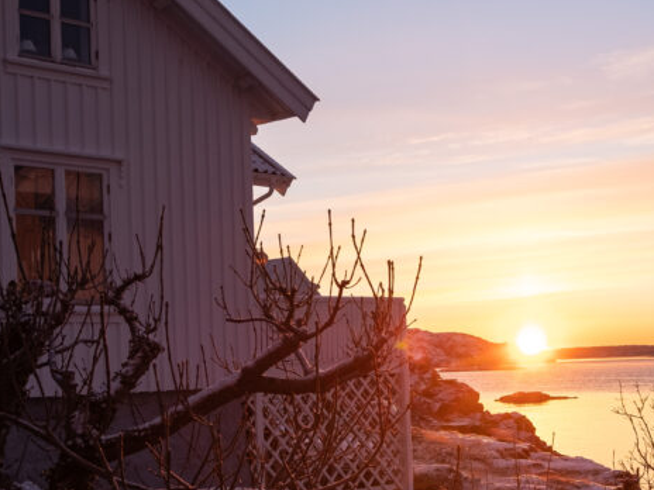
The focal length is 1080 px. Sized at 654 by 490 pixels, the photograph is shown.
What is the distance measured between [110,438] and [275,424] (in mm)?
7633

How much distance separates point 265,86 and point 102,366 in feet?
15.7

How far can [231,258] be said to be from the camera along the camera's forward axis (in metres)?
13.7

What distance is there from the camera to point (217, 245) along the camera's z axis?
13649 millimetres

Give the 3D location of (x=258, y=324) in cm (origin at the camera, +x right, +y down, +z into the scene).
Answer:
(-81, 94, 1273)

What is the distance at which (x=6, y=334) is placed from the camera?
19.5 ft

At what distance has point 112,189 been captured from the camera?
12.6m

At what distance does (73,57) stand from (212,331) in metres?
3.69

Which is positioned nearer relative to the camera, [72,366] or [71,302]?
[71,302]

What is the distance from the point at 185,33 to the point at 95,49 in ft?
4.59

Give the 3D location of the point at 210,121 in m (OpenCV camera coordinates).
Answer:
(-1.50, -1.59, 13.86)

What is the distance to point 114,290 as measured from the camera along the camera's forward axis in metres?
6.91

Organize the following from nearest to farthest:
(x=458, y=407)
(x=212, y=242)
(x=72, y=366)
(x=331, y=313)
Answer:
(x=331, y=313) < (x=72, y=366) < (x=212, y=242) < (x=458, y=407)

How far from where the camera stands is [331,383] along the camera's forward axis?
6677 mm

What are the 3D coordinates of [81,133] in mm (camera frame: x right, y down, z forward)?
(-2847, -1297, 12469)

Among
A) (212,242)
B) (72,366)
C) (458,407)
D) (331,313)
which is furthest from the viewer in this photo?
(458,407)

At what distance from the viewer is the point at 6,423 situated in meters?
6.68

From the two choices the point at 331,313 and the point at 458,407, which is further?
the point at 458,407

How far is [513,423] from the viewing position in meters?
33.3

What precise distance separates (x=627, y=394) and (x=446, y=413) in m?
31.4

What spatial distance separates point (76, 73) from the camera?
12.5 m

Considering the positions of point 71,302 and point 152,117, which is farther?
point 152,117

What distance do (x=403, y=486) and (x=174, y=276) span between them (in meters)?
4.44
